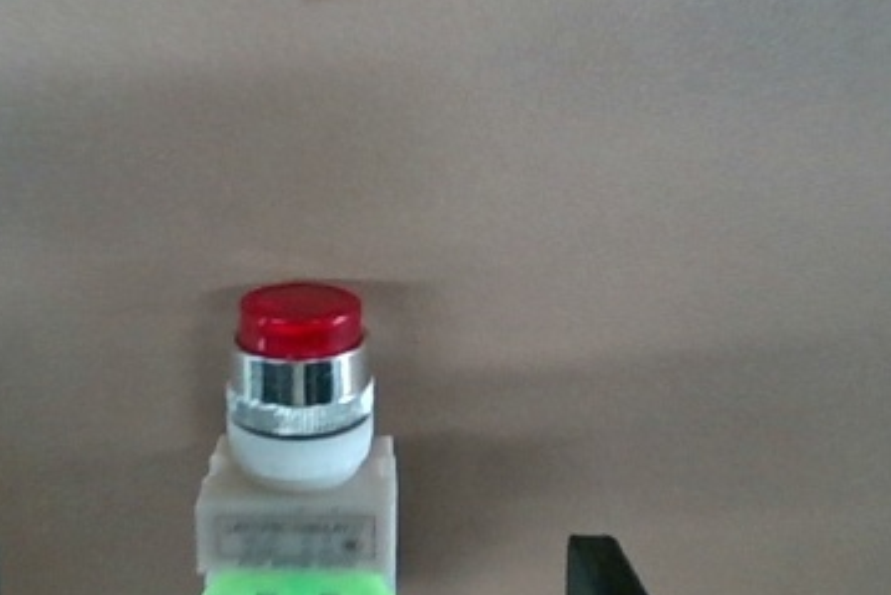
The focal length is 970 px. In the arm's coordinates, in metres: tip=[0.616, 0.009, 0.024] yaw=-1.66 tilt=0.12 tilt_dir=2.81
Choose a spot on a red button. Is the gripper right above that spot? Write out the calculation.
Red button: pixel (294, 322)
Where the gripper would land: (292, 532)
Gap right in the image ~ 0.002 m
Gap up in the image ~ 0.038 m
Image right, in the arm's axes = (cos(yaw), sin(yaw)) = (cos(-1.66), sin(-1.66)) = (-0.089, -0.996)
Image up, in the arm's axes = (-sin(yaw), cos(yaw)) = (0.996, -0.089)
Move = gap right * image right + gap up * image up = 0.002 * (-0.089, -0.996) + 0.038 * (0.996, -0.089) = (0.038, -0.005) m
Goal = tip + move = (0.616, 0.009) + (0.038, -0.005) = (0.654, 0.004) m
Length of the move = sqrt(0.038**2 + (-0.005)**2) = 0.038 m
Lined up (within 0.02 m)? 0.038 >= 0.02, so no
